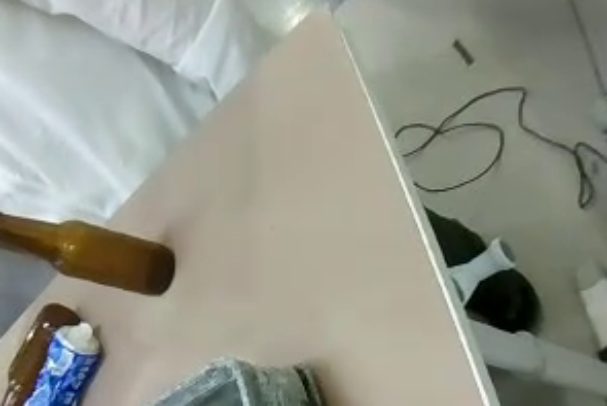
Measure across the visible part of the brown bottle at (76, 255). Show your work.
True span ≈ 5.0 cm
Opposite edges: (72, 274), (85, 222)
Span in the image = √((85 - 72)² + (274 - 222)²) = 54 px
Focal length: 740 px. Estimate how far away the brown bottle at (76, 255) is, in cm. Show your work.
Depth = focal length · true span / span in the image = 740 · 5.0 / 54 = 68.5 cm
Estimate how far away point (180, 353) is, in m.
0.691
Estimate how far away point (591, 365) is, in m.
1.172
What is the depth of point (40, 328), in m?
0.814
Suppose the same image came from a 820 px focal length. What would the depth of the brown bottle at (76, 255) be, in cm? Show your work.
Depth = focal length · true span / span in the image = 820 · 5.0 / 54 = 75.9 cm
